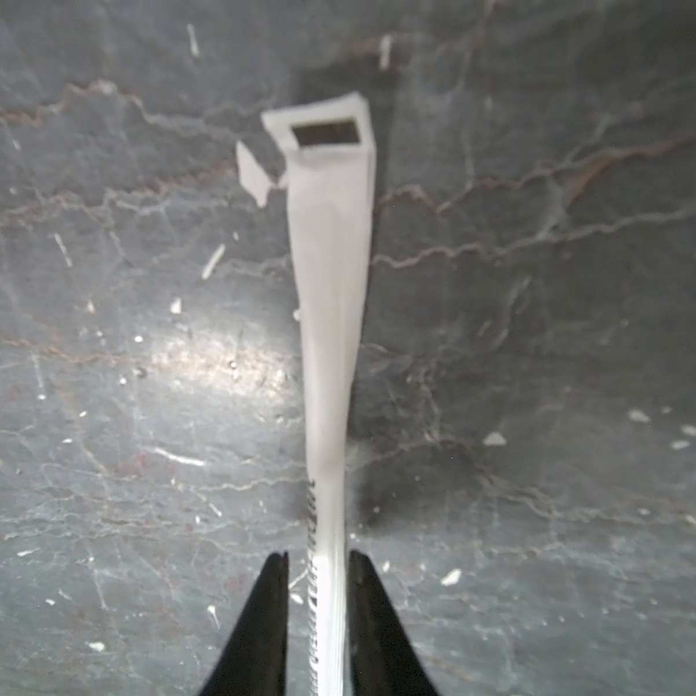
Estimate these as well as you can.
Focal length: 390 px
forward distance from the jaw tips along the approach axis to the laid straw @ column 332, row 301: 0.7 cm
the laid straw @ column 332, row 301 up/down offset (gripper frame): 6.2 cm up
